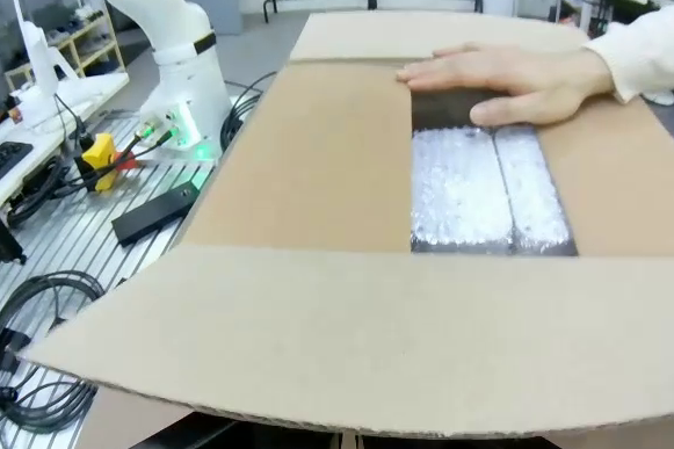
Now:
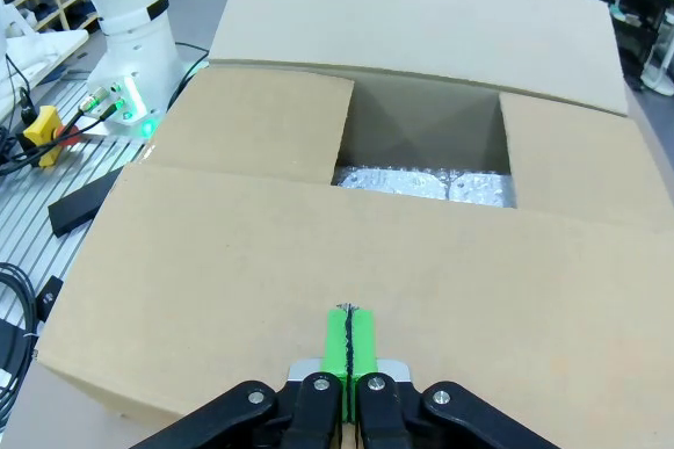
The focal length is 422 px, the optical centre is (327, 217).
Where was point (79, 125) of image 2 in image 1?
[135, 151]
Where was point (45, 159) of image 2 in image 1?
[102, 183]
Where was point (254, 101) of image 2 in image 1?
[335, 83]
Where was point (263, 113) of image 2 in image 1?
[345, 89]
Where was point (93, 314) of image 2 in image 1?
[242, 211]
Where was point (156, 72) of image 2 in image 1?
[207, 100]
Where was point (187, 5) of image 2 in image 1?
hidden
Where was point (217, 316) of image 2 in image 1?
[351, 197]
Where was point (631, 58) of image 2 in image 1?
hidden
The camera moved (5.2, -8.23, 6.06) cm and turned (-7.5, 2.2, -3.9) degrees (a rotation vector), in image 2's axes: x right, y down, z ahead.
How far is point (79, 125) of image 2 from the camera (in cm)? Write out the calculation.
Match in image 1: (135, 151)
Lens distortion: too large to triangulate
Depth by eye ≈ 63.2 cm
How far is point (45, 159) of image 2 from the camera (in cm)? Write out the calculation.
Match in image 1: (102, 183)
Lens distortion: too large to triangulate
Depth by eye ≈ 60.3 cm
